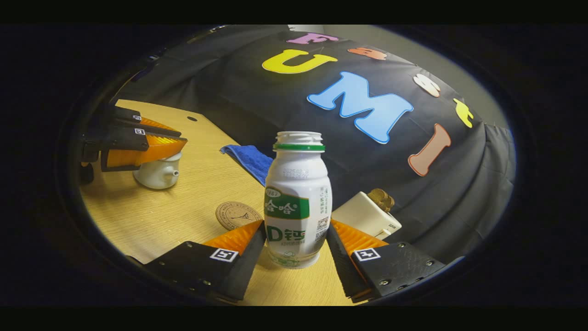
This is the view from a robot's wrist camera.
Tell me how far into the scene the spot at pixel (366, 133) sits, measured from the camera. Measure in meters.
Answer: Roughly 0.442 meters from the viewpoint.
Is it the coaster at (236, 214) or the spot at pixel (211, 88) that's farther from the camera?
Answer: The farther one is the spot at pixel (211, 88).
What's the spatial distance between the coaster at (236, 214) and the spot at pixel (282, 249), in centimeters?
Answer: Roughly 11.4 centimeters.
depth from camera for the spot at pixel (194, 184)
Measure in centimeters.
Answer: It's roughly 20.4 centimeters from the lens.
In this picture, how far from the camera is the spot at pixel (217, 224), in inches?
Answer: About 6.7 inches.
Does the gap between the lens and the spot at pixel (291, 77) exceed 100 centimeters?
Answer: nope
